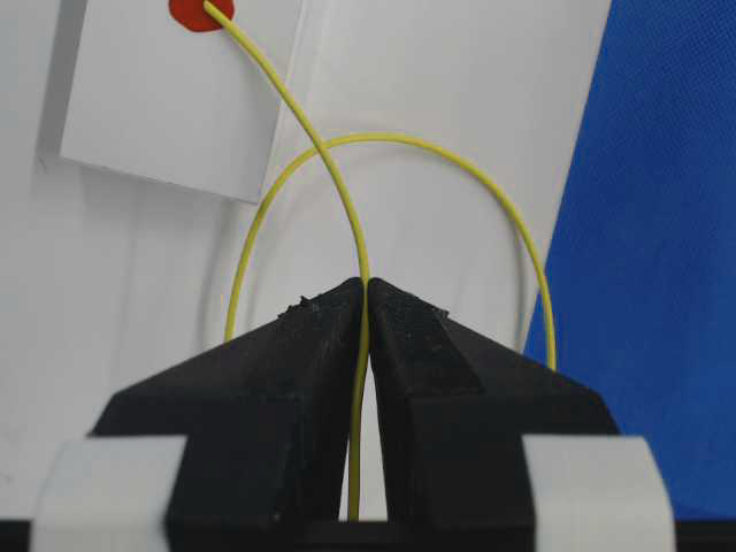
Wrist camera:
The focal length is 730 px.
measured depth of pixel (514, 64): 22.2 cm
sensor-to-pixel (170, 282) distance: 21.9 cm
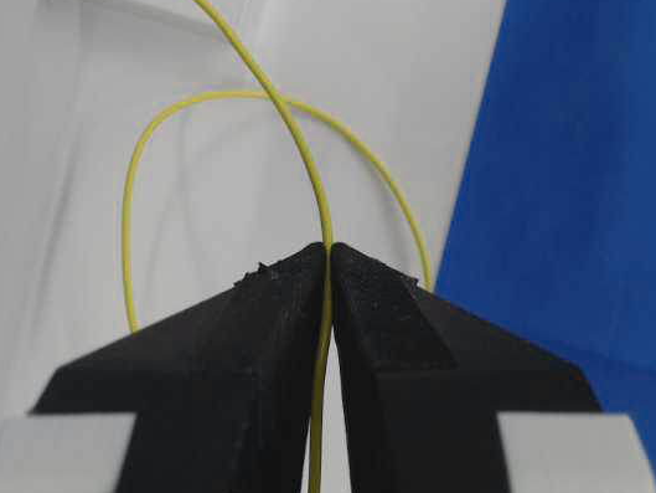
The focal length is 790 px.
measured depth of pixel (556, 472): 6.5 cm
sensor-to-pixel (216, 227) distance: 27.2 cm
